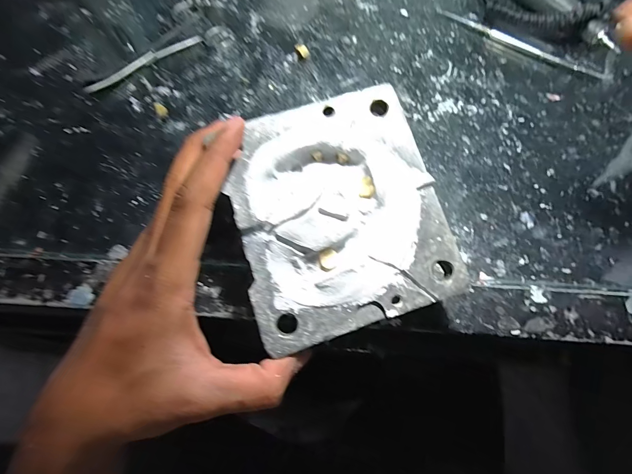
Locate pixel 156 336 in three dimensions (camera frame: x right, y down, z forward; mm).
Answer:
(-75, 46, 156)

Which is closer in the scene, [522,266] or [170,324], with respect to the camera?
[170,324]

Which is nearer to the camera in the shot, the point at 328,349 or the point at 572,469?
the point at 328,349

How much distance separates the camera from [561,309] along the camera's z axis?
0.214m

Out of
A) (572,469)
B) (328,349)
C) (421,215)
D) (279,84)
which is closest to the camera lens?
(421,215)

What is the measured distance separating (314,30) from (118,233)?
253 mm

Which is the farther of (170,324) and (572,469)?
(572,469)

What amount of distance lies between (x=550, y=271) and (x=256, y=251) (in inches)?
7.64

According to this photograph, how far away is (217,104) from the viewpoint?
0.282 metres

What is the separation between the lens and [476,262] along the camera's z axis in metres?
0.226

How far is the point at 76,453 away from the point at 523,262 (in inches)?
10.84

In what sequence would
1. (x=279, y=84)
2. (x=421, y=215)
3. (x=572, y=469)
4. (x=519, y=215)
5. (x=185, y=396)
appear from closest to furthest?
(x=185, y=396) → (x=421, y=215) → (x=519, y=215) → (x=279, y=84) → (x=572, y=469)

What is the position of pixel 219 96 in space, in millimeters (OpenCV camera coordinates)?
(-83, -120, 286)

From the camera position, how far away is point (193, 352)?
0.532 ft

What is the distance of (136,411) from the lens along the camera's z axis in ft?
0.512

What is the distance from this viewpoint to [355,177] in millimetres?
196

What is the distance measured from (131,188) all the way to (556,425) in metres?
1.183

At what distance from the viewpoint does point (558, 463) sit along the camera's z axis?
0.888 metres

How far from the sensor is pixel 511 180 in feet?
0.826

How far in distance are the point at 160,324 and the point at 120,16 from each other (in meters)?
0.332

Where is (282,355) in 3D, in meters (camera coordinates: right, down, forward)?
(-0.017, 0.060, 0.171)

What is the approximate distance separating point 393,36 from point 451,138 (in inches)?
4.94

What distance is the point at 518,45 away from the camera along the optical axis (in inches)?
12.28
